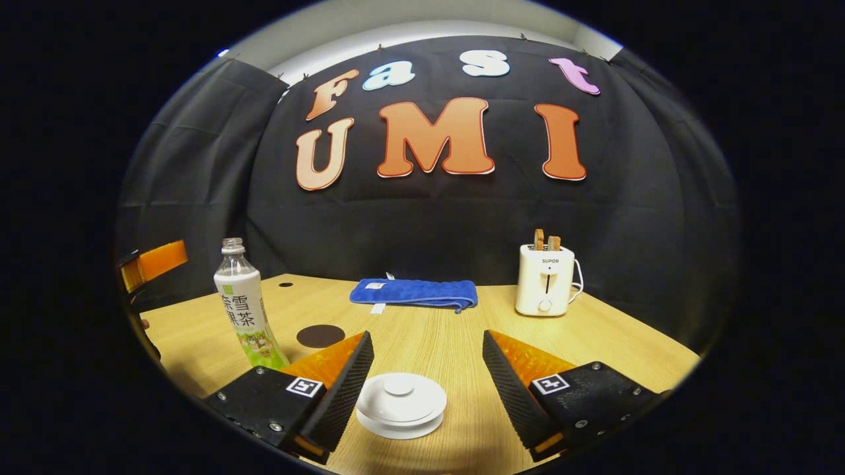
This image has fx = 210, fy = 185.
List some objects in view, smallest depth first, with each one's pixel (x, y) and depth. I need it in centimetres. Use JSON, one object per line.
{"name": "dark brown round coaster", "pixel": [317, 336], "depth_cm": 33.0}
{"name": "white toaster", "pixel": [544, 283], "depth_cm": 39.0}
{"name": "orange letter", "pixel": [563, 162], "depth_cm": 53.1}
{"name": "blue towel", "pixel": [461, 295], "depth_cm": 53.2}
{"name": "orange letter", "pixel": [459, 123], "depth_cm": 58.3}
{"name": "orange letter", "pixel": [307, 178], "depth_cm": 72.0}

